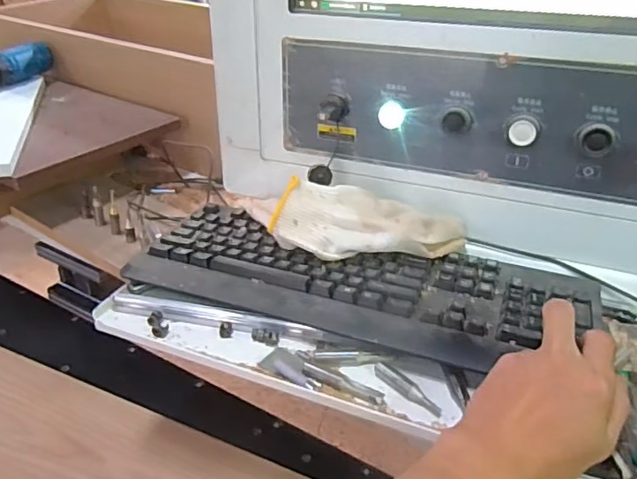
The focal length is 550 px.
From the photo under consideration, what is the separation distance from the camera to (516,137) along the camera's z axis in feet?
1.73

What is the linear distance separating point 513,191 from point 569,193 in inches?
2.06

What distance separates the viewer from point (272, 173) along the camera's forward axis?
658 millimetres

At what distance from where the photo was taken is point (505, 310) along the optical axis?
491mm

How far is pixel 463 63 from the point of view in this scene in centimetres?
52.5

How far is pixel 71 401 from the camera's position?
66.4 centimetres

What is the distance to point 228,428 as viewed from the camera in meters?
0.68

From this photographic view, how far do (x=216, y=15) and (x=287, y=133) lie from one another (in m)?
0.15

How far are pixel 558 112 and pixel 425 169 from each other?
139 mm

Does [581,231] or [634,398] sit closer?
[634,398]

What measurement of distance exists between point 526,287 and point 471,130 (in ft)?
0.54

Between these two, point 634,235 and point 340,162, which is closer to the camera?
point 634,235

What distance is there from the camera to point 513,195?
1.853 feet

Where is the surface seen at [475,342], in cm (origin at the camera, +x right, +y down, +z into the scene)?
(13.3, 8.7, 45.9)

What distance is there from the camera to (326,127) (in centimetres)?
60.6

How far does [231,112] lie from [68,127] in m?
0.34

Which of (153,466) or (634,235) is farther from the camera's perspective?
(153,466)

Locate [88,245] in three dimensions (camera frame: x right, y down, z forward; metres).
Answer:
(-0.305, 0.008, 0.723)

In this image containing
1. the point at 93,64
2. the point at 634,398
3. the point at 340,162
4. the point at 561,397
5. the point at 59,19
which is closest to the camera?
the point at 561,397

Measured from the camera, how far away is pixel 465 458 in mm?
333

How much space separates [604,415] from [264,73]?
1.519 ft

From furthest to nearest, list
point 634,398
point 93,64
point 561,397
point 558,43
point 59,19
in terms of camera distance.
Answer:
point 59,19 > point 93,64 > point 558,43 > point 634,398 > point 561,397

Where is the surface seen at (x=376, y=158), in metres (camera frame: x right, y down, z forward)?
(0.063, -0.088, 0.598)
